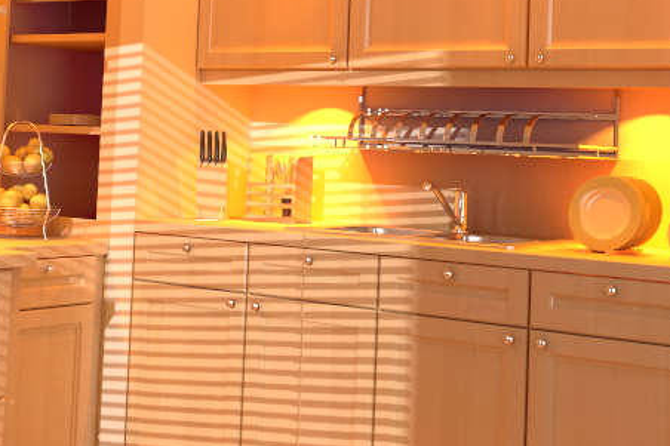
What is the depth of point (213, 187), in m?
4.275
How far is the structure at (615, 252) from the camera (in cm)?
353.7
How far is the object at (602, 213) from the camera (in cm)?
350.6
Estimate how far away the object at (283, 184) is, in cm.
434.9
